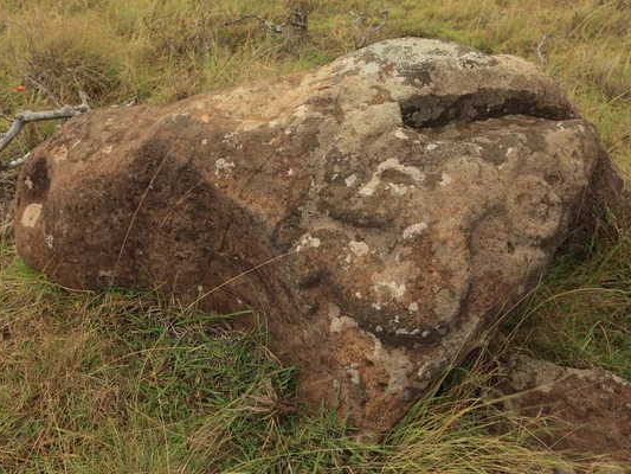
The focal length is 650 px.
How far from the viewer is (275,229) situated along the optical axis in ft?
7.13

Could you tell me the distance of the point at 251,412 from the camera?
220 centimetres

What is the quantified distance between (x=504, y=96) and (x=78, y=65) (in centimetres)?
306

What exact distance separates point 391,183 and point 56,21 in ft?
11.6

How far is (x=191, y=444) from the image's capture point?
2132 millimetres

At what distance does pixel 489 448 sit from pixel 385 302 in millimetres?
602

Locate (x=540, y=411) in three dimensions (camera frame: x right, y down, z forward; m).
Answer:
(0.76, 0.59, 2.17)

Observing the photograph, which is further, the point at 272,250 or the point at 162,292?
the point at 162,292

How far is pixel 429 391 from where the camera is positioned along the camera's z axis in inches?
84.3

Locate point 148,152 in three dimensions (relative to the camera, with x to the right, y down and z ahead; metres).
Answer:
(-0.63, -0.32, 2.45)

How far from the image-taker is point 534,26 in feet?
17.3

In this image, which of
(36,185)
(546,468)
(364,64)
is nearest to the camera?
(546,468)

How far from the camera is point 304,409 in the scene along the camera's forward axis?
2237 mm

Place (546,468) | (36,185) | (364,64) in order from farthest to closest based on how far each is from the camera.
(36,185), (364,64), (546,468)

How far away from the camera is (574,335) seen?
258cm

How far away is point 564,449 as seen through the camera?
2119 millimetres

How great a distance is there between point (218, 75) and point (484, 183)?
264cm

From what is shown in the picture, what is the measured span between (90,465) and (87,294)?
0.80 m

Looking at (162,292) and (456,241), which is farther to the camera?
(162,292)

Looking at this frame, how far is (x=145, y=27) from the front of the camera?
15.9 feet

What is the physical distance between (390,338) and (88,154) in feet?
4.76

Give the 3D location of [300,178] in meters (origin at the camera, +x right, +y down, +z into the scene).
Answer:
(-0.05, -0.20, 2.20)
